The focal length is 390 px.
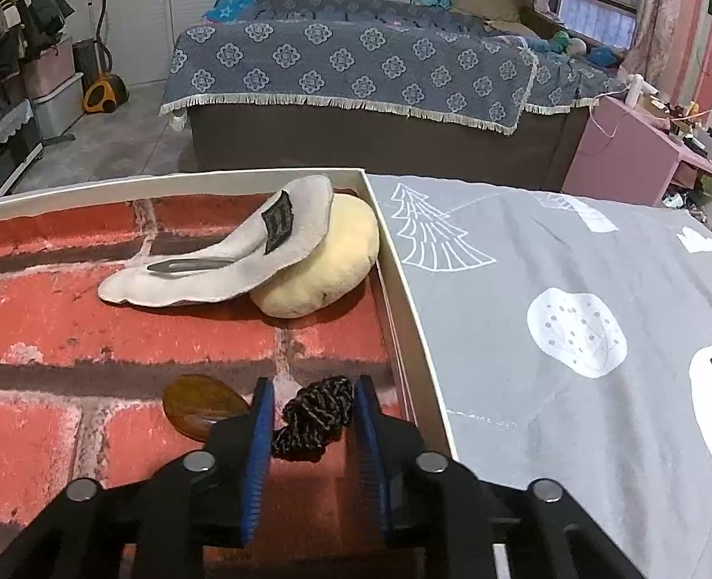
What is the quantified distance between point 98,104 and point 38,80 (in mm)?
617

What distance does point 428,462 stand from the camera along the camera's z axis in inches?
2.84

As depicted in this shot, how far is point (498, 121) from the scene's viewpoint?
1350 mm

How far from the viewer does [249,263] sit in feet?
0.489

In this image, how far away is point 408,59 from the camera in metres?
1.139

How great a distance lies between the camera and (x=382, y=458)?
7.6 cm

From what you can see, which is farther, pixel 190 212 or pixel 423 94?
pixel 423 94

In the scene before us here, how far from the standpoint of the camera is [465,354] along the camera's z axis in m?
0.162

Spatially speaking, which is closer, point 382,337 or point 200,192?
point 382,337

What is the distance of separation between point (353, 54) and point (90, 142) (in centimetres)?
179.7

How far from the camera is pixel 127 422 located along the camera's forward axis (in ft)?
0.398

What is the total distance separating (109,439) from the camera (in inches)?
4.54

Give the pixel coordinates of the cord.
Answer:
[313, 419]

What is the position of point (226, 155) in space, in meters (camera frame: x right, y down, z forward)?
(-0.460, -0.490, 1.295)

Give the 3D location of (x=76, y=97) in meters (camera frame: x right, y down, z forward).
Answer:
(-1.982, -1.434, 2.023)

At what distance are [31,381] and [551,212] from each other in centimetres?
32.4

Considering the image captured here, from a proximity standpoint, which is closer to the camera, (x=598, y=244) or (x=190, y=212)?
(x=190, y=212)

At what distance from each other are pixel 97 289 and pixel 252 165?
129.6cm
